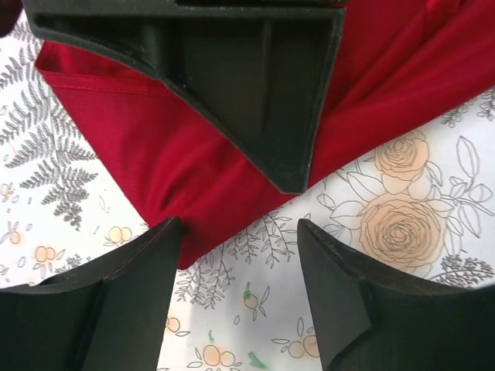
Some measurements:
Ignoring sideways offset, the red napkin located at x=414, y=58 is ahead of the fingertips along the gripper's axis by 2.5 inches.
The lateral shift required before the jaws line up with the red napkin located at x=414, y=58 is 3.4 inches to the right.
